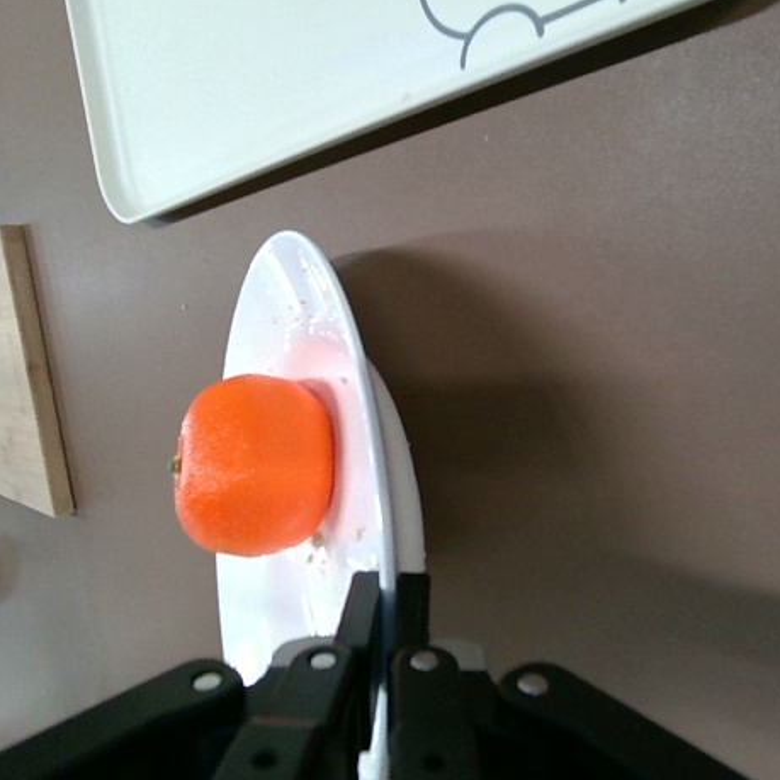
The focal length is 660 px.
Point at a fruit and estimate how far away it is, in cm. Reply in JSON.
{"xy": [254, 466], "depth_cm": 21.4}
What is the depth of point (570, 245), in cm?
19.5
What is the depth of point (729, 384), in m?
0.172
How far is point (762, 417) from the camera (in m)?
0.167
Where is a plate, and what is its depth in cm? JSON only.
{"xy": [291, 330], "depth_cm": 24.8}
